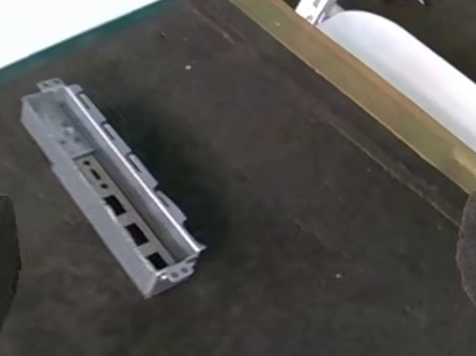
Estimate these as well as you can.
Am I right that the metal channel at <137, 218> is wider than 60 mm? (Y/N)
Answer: N.
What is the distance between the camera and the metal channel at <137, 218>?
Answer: It's 353 mm away.
